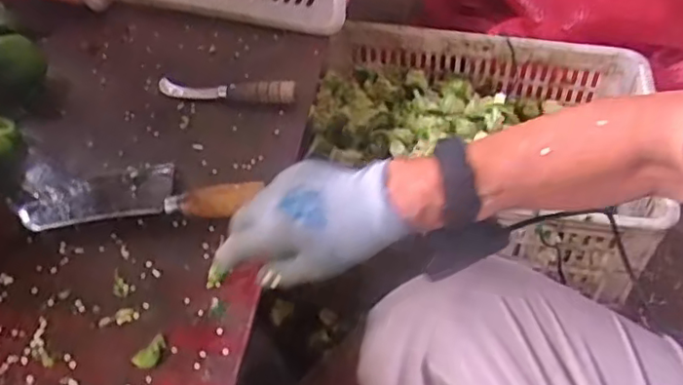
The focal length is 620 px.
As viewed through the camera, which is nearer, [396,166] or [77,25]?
[396,166]

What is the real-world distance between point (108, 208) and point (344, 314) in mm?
424

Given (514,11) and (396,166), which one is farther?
(514,11)

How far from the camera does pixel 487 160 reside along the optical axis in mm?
460

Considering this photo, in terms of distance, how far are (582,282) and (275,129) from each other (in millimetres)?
464

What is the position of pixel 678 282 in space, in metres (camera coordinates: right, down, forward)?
(0.568, 0.151, 1.005)

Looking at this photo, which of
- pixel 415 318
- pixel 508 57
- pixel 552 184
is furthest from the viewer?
pixel 508 57

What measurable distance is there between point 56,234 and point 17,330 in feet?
0.350

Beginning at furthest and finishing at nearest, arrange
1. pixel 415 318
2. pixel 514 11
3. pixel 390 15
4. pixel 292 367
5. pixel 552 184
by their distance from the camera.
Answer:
pixel 390 15, pixel 514 11, pixel 292 367, pixel 415 318, pixel 552 184

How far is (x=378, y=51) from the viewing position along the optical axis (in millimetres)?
1012

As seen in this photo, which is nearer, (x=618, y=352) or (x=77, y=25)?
(x=618, y=352)

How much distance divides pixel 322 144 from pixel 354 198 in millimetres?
457

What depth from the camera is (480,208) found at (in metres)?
0.468

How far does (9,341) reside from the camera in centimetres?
57.7

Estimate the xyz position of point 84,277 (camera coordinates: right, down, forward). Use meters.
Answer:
(-0.245, 0.081, 0.620)

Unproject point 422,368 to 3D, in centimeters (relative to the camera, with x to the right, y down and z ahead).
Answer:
(7.6, 16.5, 57.8)

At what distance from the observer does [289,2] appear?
903 millimetres

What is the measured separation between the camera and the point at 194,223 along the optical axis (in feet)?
2.158

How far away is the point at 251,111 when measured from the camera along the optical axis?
769mm

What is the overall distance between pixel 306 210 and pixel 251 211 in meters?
0.051

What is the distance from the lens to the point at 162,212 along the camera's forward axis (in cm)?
65.4

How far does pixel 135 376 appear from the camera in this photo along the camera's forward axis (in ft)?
1.781

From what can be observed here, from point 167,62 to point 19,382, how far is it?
45.4 cm
